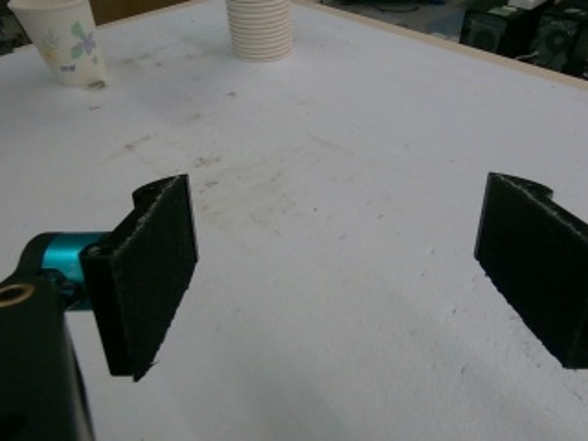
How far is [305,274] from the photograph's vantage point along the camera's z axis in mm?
236

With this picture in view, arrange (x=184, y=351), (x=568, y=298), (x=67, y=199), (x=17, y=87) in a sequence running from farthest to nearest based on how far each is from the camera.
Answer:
(x=17, y=87), (x=67, y=199), (x=184, y=351), (x=568, y=298)

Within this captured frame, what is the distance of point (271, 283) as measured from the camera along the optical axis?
23.3 cm

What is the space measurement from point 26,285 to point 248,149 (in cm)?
27.4

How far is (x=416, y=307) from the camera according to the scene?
0.215 meters

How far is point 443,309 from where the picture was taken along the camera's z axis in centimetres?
21.4

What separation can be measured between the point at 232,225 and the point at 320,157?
0.316 ft

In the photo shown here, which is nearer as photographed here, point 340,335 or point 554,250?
point 554,250

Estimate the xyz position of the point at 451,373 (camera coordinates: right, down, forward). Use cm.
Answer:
(7.5, 7.4, 18.9)

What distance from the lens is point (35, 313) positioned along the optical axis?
6.2cm

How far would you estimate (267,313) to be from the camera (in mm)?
219

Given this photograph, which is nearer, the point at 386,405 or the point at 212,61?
the point at 386,405

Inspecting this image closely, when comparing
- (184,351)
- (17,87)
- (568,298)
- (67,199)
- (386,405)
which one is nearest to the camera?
(568,298)

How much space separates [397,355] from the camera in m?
0.197

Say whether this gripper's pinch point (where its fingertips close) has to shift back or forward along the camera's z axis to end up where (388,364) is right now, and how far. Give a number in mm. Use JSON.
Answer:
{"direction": "forward", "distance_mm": 82}

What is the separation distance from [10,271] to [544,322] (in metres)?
0.285

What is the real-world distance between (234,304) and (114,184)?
15.3 cm

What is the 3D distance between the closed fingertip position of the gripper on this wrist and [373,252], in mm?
139

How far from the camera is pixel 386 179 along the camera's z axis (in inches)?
11.66

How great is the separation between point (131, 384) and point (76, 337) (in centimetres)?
4.6

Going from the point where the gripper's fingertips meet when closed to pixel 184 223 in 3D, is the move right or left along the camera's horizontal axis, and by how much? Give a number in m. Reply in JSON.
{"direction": "left", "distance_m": 0.041}

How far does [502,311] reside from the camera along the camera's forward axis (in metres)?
0.211

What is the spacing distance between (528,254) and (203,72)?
427 mm

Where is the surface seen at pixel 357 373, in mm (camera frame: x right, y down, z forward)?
(31, 74, 192)

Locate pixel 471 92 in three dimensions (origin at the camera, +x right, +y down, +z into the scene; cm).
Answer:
(17.4, -12.5, 38.5)

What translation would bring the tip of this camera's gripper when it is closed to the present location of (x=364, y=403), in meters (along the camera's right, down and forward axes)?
(0.021, 0.077, 0.070)

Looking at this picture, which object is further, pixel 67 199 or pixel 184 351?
pixel 67 199
